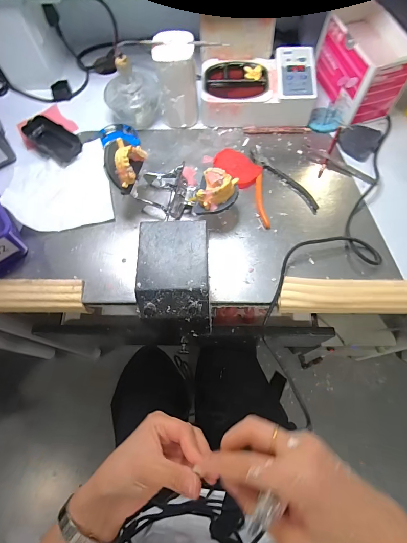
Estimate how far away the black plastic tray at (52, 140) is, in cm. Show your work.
Edge pixels: (25, 124), (77, 156)
Actual span across the view ≈ 10.7 cm
Span in the image = sqrt((77 - 25)^2 + (156 - 124)^2) = 61 px
Focal length ≈ 300 px
Distance from the camera = focal length * actual span / span in the image = 300 * 10.7 / 61 = 52.6 cm
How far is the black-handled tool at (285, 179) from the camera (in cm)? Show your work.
Edge pixels: (250, 150), (318, 209)
Actual span across the view ≈ 14.6 cm
Span in the image = sqrt((318 - 250)^2 + (209 - 150)^2) = 90 px
Distance from the camera = focal length * actual span / span in the image = 300 * 14.6 / 90 = 48.7 cm
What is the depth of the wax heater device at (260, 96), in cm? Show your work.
Edge pixels: (201, 87), (317, 87)
Actual span across the view ≈ 20.2 cm
Span in the image = 317 - 201 = 116 px
Distance from the camera = focal length * actual span / span in the image = 300 * 20.2 / 116 = 52.2 cm
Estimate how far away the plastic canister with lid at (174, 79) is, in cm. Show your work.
Edge pixels: (171, 30), (178, 128)
Actual span across the view ≈ 16.1 cm
Span in the image = sqrt((178 - 171)^2 + (128 - 30)^2) = 98 px
Distance from the camera = focal length * actual span / span in the image = 300 * 16.1 / 98 = 49.3 cm
